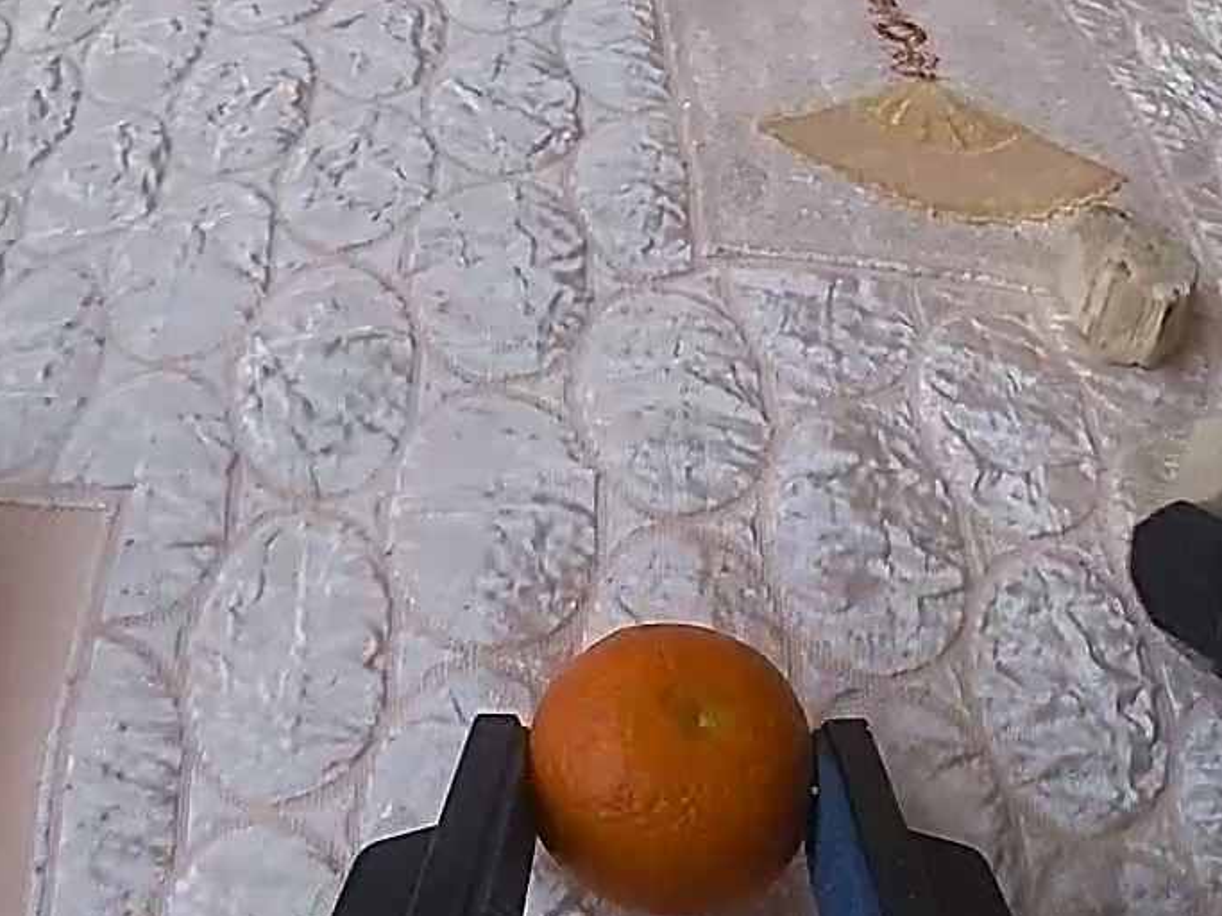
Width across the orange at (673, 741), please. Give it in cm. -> About 3.0 centimetres.
